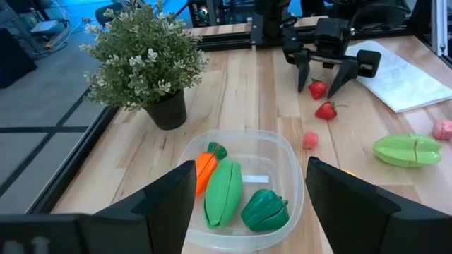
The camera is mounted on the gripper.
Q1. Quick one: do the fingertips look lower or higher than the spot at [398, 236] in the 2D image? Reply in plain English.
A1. In the 2D image, the fingertips appear higher than the spot at [398, 236].

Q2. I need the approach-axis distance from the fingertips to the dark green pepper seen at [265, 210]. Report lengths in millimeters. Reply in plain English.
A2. Measured along the approach axis, the fingertips are short of the dark green pepper seen at [265, 210] by 124mm.

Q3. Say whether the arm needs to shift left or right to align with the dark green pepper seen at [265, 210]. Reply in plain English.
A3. The dark green pepper seen at [265, 210] is positioned to the gripper's right.

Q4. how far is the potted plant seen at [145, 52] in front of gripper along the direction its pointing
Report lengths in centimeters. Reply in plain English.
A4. The forward distance from the fingertips along the tool axis to the potted plant seen at [145, 52] is 25.1cm.

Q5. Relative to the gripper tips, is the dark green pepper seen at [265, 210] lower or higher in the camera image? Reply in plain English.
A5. In the camera image, the dark green pepper seen at [265, 210] appears lower than the gripper tips.

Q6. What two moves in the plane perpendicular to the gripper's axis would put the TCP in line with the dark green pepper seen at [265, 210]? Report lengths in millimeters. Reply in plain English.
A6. To center the dark green pepper seen at [265, 210] on the tool axis, the gripper moves 33mm to the right and 127mm down.

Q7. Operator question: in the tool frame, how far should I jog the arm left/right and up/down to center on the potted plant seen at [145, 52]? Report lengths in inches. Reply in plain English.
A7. Aligning the claw with the potted plant seen at [145, 52] in the gripper's own frame takes 5.2in to the left and 1.9in up.

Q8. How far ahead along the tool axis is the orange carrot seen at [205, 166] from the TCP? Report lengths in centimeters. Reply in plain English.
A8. Counting only the direction the gripper points, the orange carrot seen at [205, 166] is ahead of the jaw tips by 19.5cm.

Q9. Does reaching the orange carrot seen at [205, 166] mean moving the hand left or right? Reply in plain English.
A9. With respect to the fingers, the orange carrot seen at [205, 166] is located on the left.

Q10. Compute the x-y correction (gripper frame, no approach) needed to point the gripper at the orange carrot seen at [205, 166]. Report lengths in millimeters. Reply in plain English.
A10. The in-plane displacement from the gripper axis to the orange carrot seen at [205, 166] amounts to 44mm to the left and 107mm down.

